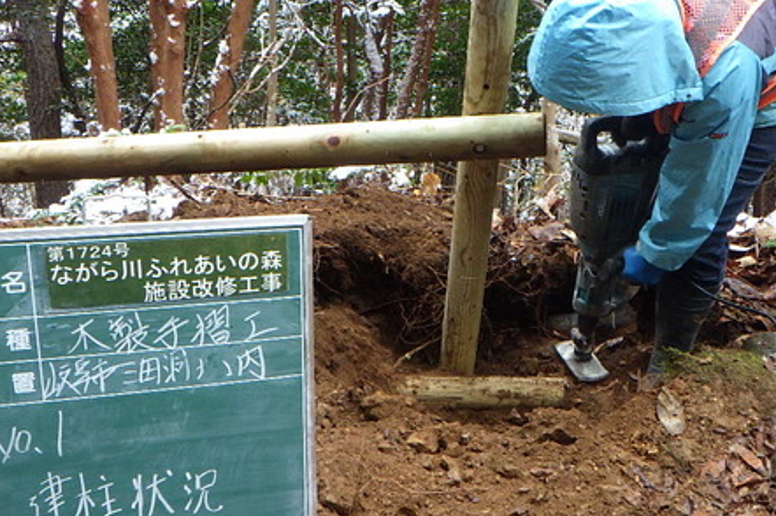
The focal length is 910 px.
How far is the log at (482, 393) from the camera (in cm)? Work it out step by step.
Opposite edges: (398, 391), (567, 393)
Real span ≈ 40.7 cm
Apparent span = √((567 − 398)² + (393 − 391)²) = 169 px
Distance = focal length × real span ÷ apparent span = 910 × 40.7 ÷ 169 = 219.2 cm
